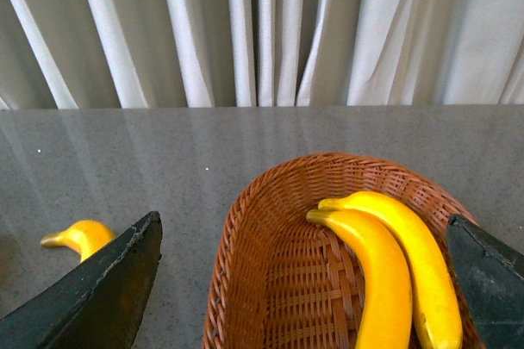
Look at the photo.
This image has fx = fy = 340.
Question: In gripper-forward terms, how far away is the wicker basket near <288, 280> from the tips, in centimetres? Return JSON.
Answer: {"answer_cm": 14.9}

